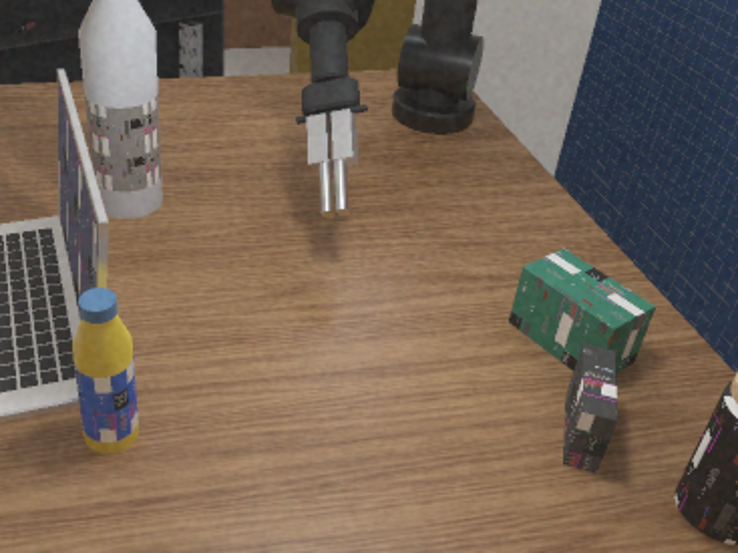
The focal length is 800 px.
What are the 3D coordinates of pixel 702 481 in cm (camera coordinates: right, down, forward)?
(26.6, 16.4, 69.5)

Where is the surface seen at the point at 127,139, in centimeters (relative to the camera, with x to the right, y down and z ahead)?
(-28.9, -16.3, 92.2)

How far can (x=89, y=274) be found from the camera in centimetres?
70.4

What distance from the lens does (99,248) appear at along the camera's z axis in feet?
2.103

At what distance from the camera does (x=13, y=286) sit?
2.756 feet

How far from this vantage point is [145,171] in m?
0.962

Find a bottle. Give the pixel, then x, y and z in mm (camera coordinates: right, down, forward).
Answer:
(121, 97), at (-286, -207, 888)

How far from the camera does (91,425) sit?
680 mm

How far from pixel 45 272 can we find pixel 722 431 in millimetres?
677

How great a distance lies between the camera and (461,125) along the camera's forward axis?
126.3cm

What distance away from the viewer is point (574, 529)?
2.312ft

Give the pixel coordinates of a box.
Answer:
[578,310]

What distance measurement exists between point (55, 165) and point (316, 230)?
388mm

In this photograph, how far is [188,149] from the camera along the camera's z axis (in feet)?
3.752
